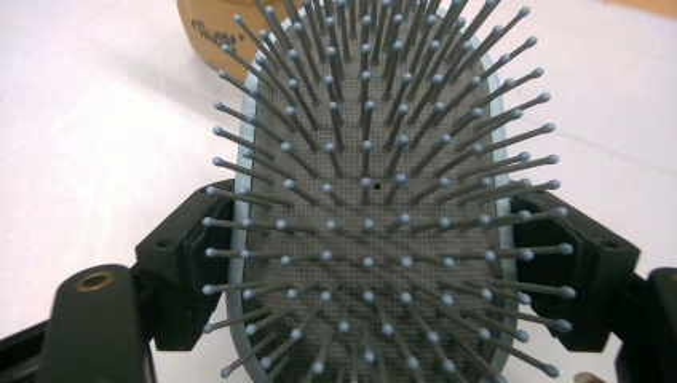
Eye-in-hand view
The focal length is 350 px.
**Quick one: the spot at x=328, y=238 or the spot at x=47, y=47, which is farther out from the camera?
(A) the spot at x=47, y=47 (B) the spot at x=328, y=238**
(A) the spot at x=47, y=47

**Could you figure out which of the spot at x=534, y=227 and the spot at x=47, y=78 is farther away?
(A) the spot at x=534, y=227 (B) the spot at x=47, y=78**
(B) the spot at x=47, y=78

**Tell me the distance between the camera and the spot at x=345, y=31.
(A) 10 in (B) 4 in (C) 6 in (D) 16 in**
(B) 4 in

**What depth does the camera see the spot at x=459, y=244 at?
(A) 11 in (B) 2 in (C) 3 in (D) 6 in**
(C) 3 in

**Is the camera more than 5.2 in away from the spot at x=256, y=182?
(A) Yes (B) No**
(B) No

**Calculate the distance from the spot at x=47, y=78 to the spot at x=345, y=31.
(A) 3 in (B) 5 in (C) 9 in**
(C) 9 in

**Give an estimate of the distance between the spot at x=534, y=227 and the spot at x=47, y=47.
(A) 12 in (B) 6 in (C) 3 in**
(A) 12 in

